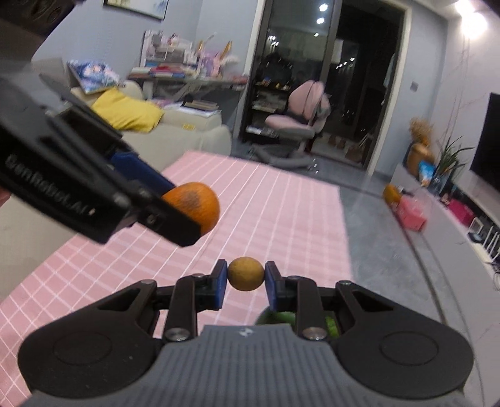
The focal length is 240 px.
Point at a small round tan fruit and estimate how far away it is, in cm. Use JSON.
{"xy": [245, 273], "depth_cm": 13.7}
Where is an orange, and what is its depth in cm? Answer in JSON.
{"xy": [200, 203], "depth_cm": 13.7}
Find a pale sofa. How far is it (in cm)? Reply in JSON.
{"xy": [194, 135], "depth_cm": 121.9}
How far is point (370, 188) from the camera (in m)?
2.240
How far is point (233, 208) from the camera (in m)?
0.655
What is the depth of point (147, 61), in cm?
162.1
